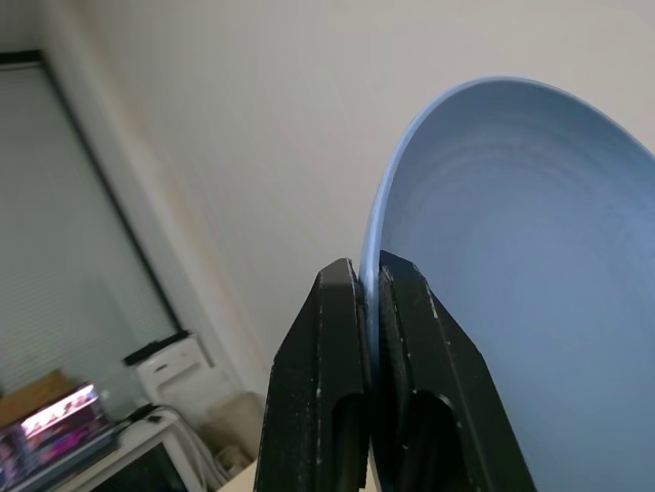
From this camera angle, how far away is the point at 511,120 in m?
0.149

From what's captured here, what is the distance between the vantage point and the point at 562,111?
0.158 m

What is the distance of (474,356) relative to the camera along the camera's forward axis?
0.216 ft

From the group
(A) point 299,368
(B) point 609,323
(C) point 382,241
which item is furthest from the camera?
(B) point 609,323

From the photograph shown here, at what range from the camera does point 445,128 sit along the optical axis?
131 mm

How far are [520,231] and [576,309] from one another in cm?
3.8

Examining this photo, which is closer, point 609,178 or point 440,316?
point 440,316

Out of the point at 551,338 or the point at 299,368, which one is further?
the point at 551,338

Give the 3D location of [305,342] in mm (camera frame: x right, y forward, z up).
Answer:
(-3, 67, -16)

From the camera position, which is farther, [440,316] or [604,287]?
[604,287]

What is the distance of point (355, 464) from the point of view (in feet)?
0.203

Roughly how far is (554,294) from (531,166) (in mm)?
51

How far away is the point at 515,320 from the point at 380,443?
8.9 cm

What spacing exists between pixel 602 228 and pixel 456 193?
0.258 ft

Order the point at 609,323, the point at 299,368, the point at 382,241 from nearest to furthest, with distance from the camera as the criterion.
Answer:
the point at 299,368 < the point at 382,241 < the point at 609,323

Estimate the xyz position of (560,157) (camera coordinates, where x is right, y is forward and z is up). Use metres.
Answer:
(0.098, 0.164, 0.036)

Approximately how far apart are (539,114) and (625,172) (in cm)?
5.2

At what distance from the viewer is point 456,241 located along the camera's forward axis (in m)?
0.136

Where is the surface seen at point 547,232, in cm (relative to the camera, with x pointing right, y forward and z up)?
(8.9, 15.8, 0.5)

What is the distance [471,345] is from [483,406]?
0.010m

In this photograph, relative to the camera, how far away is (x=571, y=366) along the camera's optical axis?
142 mm

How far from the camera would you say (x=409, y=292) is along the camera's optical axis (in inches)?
2.95

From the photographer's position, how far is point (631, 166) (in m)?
0.169
